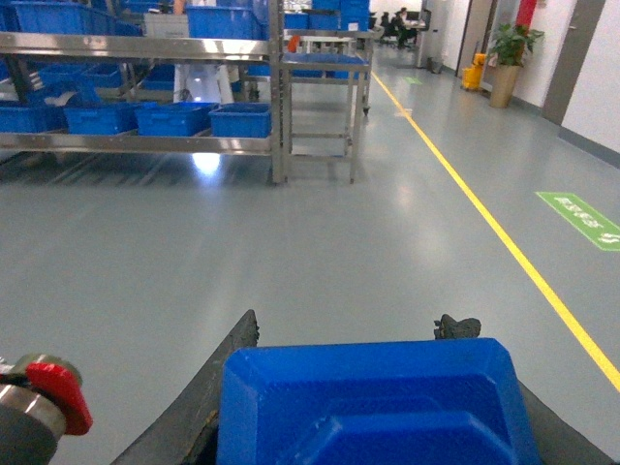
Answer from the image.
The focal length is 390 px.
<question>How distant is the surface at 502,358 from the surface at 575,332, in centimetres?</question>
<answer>182.6 centimetres.</answer>
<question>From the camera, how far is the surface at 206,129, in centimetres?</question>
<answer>275.6 centimetres.</answer>
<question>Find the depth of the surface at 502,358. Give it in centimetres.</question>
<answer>6.4 centimetres.</answer>
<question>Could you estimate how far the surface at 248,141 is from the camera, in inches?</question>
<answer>96.1 inches.</answer>
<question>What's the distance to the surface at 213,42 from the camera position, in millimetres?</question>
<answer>2129 millimetres.</answer>
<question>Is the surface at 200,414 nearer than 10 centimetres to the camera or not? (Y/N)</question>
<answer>Y.</answer>
